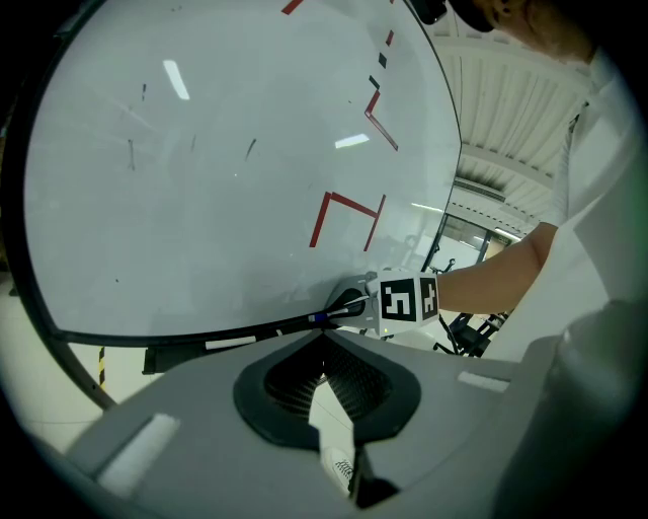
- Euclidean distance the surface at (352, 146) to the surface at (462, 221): 523.4 cm
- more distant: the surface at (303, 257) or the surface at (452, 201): the surface at (452, 201)
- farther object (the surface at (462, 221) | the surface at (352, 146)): the surface at (462, 221)
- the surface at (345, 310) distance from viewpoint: 28.2 cm
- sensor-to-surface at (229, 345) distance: 17.0 cm
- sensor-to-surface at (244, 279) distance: 17.4 cm
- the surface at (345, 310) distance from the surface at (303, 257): 13.9 cm
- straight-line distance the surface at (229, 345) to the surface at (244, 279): 9.6 cm
